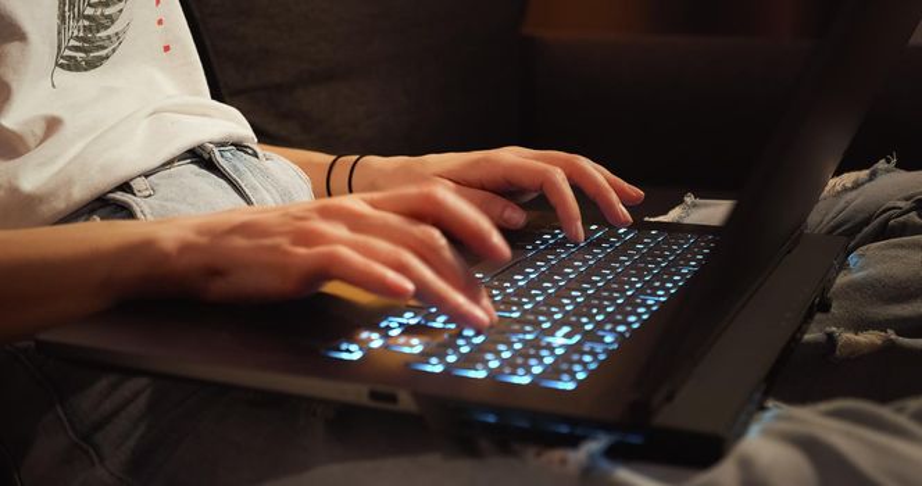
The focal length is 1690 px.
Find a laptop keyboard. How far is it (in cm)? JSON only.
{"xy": [546, 308], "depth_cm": 89.3}
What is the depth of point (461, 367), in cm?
80.4
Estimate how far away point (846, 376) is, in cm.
98.4
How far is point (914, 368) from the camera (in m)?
0.976
